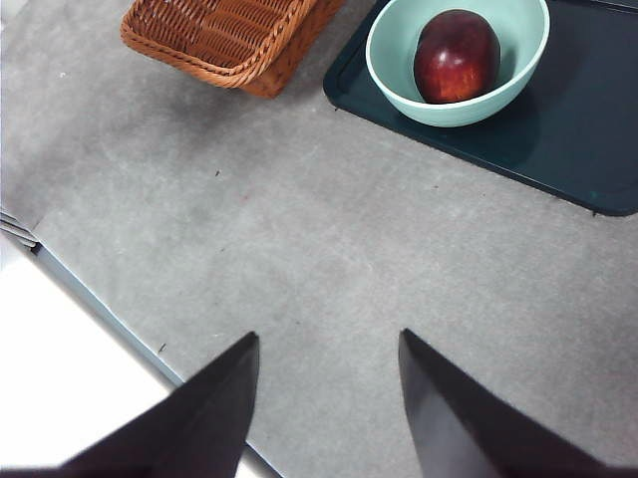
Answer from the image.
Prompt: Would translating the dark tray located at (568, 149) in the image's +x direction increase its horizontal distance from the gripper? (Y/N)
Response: Y

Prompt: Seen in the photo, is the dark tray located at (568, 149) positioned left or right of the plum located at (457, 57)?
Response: Right

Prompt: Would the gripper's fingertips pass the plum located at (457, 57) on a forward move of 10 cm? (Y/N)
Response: N

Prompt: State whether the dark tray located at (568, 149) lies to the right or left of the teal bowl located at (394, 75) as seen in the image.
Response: Right

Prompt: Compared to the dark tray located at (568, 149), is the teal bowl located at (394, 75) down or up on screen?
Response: Up

